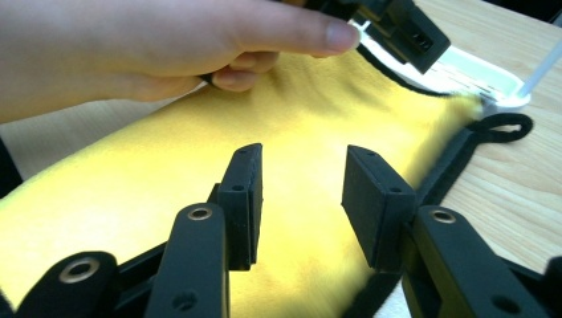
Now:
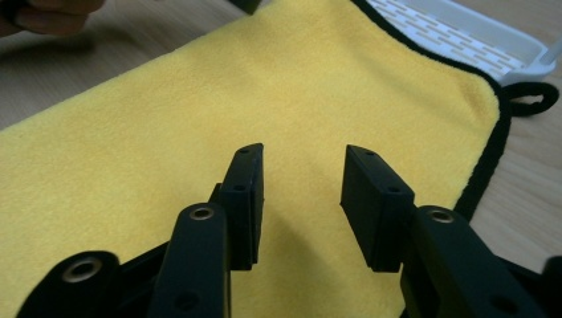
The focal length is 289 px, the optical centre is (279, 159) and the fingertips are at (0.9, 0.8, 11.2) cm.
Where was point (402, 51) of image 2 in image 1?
[394, 87]
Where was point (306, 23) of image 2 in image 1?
[311, 62]
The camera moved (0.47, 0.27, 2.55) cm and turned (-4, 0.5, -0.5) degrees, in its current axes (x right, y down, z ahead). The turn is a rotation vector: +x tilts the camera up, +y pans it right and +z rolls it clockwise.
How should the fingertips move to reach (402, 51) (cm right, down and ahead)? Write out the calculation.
Same point in image 1: (394, 87)
Lens distortion: small
With the camera's turn undone = (394, 87) rotated by (4, -0.5, 0.5) degrees = (394, 66)
Shift in y = 66 - 51 = 15 px
Pixels from centre = 66 - 159 = -93 px
Depth = (focal length * move down - pixels from centre * move ahead) / shift = (289 * 0.27 - (-93) * 2.55) / 15 = (78.03 - (-237.15)) / 15 = 315.18 / 15 = 21.0 cm
Right of the camera ~ 9.0 cm
Down from the camera ~ -8.0 cm
Offset = (right, down, depth) - fingertips = (9.0, -8.0, 21.0) - (0.9, 0.8, 11.2) = (8.1, -8.8, 9.8) cm
Between the fingers? no
